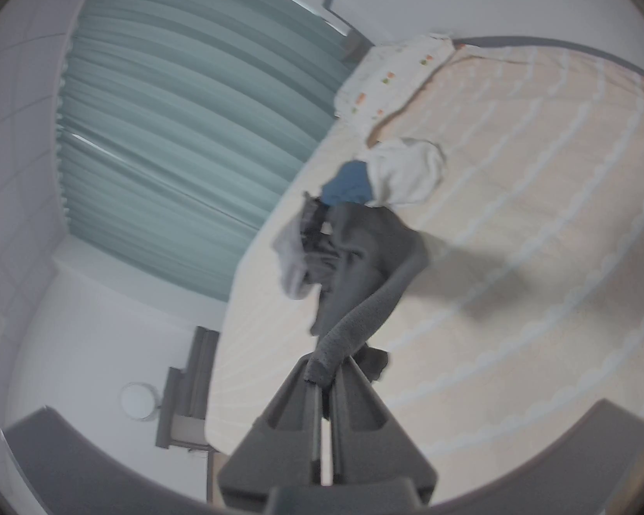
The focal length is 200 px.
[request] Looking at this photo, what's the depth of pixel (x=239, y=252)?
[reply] approximately 2.114 m
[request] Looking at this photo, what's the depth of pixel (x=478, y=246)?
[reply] approximately 0.224 m
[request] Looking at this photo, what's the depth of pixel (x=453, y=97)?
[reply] approximately 0.328 m
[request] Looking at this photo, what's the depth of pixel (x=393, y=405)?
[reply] approximately 0.236 m
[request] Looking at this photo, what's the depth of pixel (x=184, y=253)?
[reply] approximately 2.068 m
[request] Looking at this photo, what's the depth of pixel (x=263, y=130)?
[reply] approximately 1.272 m
